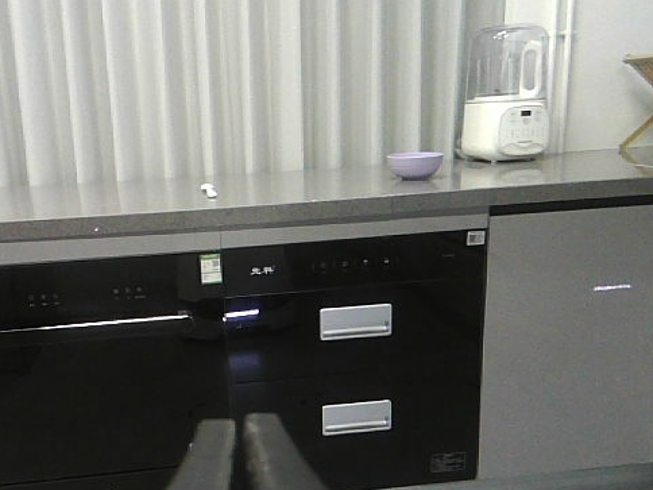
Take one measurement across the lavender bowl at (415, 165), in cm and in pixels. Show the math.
Actual span: about 12.9 cm
Edges: (387, 165), (440, 165)
Span in pixels = 440 - 387 = 53 px
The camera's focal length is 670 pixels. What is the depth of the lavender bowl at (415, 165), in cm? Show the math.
Distance from the camera = focal length * actual span / span in pixels = 670 * 12.9 / 53 = 163.1 cm
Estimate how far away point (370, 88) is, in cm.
202.0
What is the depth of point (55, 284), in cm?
140.9
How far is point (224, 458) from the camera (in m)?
0.098
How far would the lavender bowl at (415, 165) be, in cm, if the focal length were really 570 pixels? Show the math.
Distance from the camera = focal length * actual span / span in pixels = 570 * 12.9 / 53 = 138.7 cm
